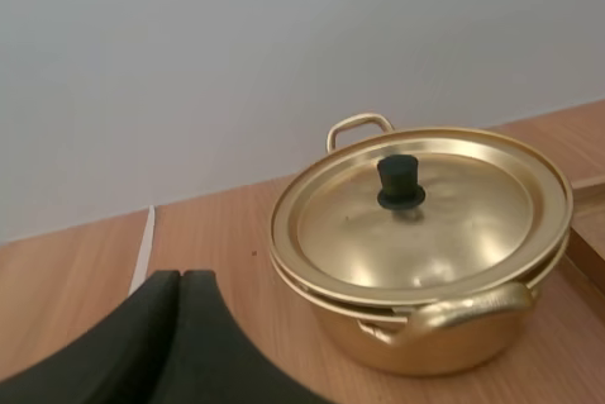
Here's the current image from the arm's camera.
For a two-finger grasp, how wide is the black knob? (Unit: mm) approximately 21 millimeters
What depth would a depth sensor at the camera report for the lid? (Unit: mm) approximately 280 millimeters
Tell me the actual length of the black knob. (Unit: mm) approximately 32 millimeters
